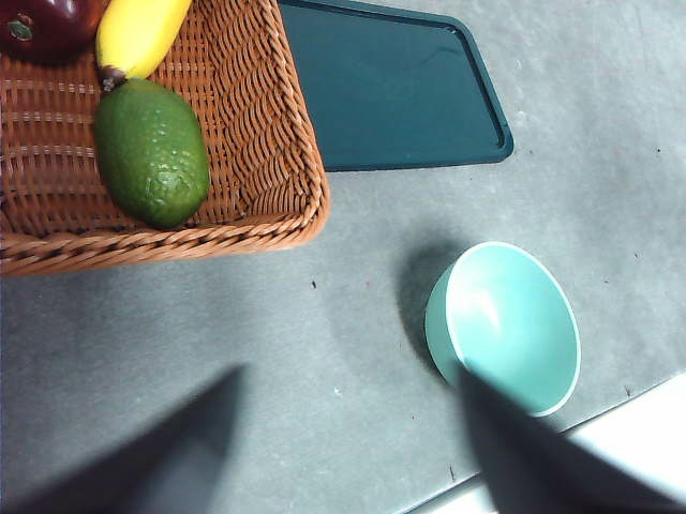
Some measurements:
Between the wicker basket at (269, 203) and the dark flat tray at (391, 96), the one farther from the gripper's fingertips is the dark flat tray.
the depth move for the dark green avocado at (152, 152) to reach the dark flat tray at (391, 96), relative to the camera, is farther
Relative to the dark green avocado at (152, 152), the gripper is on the right.
